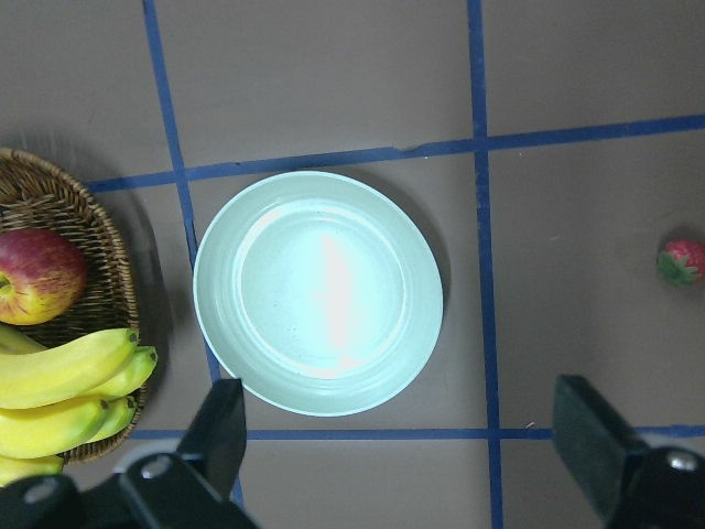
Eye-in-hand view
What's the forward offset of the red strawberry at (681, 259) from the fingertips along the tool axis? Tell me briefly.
It's 20 cm.

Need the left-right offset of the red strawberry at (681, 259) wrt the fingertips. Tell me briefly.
Should be 20 cm to the right.

